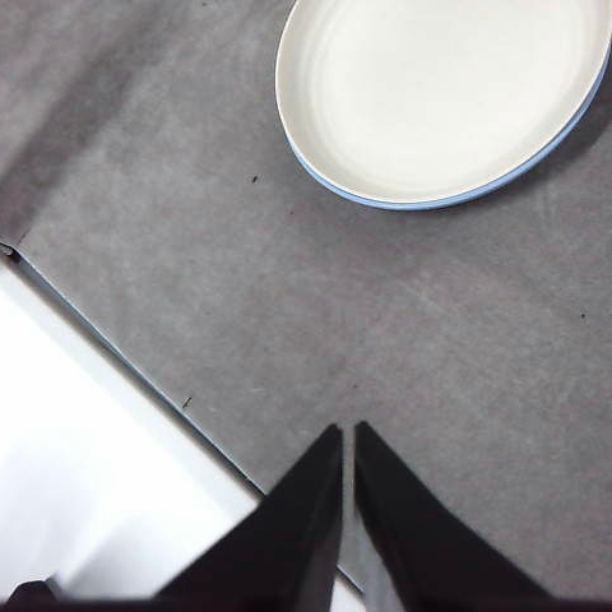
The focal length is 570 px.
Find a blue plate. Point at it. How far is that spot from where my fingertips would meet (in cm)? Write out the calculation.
Where the fingertips would meet: at (350, 442), depth: about 12.3 cm
Blue plate: at (374, 199), depth: about 33.2 cm
Forward = object depth - fingertip depth = 33.2 - 12.3 = 20.9 cm
Right of the fingertips: about 1.6 cm
Down from the fingertips: about -9.0 cm
Distance = sqrt(forward^2 + right^2 + down^2) = sqrt(20.9^2 + 1.6^2 + (-9.0)^2) = 22.8 cm
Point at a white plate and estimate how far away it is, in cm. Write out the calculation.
Pixel: (436, 89)
Edges: (277, 105), (588, 105)
Size in the image = 588 - 277 = 311 px
True size: about 18.7 cm
Distance from the camera = focal length * true size / size in the image = 570 * 18.7 / 311 = 34.3 cm
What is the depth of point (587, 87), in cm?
30.1
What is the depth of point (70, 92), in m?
0.498
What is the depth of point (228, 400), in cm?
35.5
